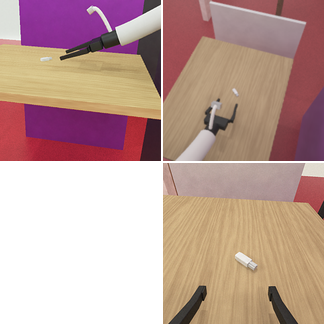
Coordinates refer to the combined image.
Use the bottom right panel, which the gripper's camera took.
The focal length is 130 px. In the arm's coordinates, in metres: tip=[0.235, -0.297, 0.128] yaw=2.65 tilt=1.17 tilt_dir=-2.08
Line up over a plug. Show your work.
Plug: pixel (245, 261)
Where the gripper would land if lowered vertically: (237, 300)
Gap right in the picture ≈ 0.013 m
Gap up in the picture ≈ 0.071 m
Picture right, in the arm's axes = (cos(yaw), sin(yaw)) = (cos(2.65), sin(2.65)) = (-0.882, 0.472)
Picture up, in the arm's axes = (-sin(yaw), cos(yaw)) = (-0.472, -0.882)
Move = gap right × picture right + gap up × picture up = 0.013 × (-0.882, 0.472) + 0.071 × (-0.472, -0.882) = (-0.045, -0.056) m
New position = tip + move = (0.235, -0.297) + (-0.045, -0.056) = (0.190, -0.353) m
Distance to move = √((-0.045)² + (-0.056)²) = 0.072 m
Lined up before moving (within 0.02 m)? 0.072 ≥ 0.02, so no
